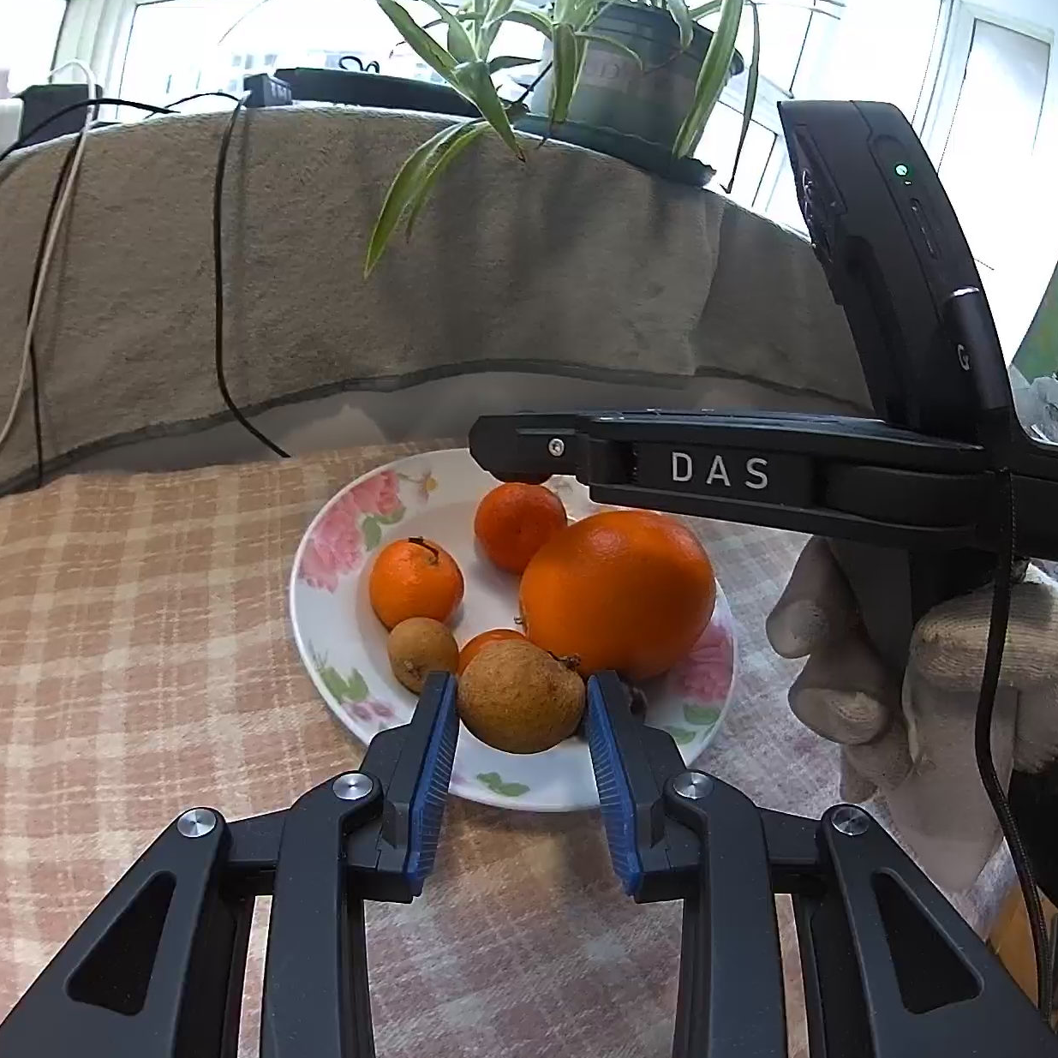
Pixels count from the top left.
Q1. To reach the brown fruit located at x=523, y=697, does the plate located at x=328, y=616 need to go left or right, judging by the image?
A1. right

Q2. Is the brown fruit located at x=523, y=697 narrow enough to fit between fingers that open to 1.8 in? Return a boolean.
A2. True

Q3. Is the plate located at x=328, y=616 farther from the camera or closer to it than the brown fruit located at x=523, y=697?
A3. farther

